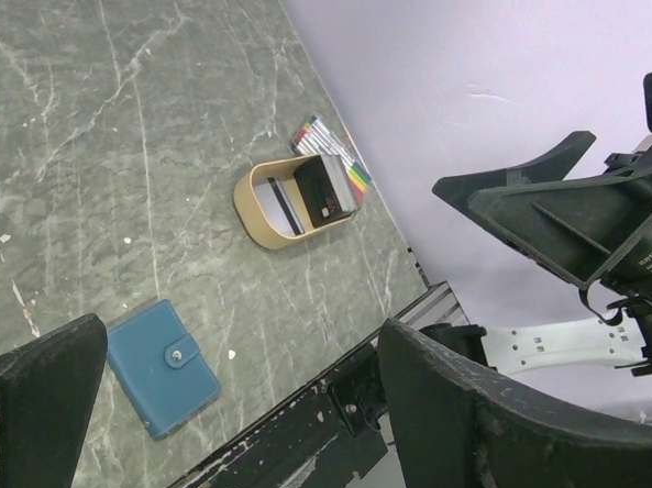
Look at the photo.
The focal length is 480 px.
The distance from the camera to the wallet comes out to 17.0 inches.
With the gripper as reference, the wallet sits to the left.
